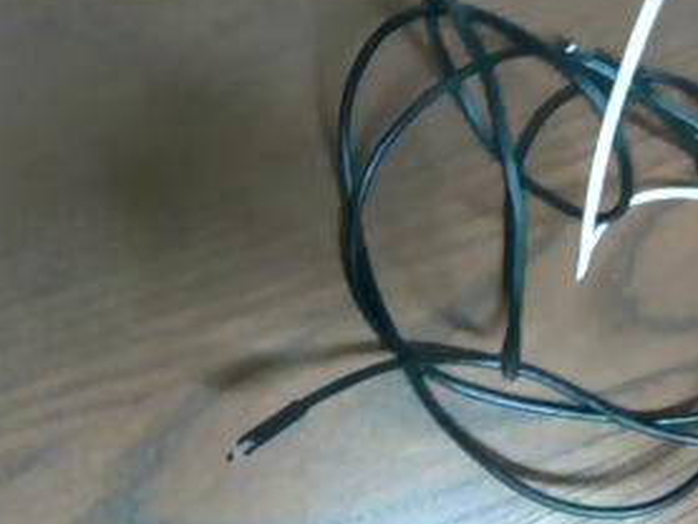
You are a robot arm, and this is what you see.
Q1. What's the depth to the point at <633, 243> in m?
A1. 0.330 meters.

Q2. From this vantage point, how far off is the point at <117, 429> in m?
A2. 0.307 meters.

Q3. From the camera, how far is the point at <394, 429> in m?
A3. 0.310 meters.

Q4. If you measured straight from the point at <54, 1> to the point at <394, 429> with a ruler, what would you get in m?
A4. 0.209 meters.

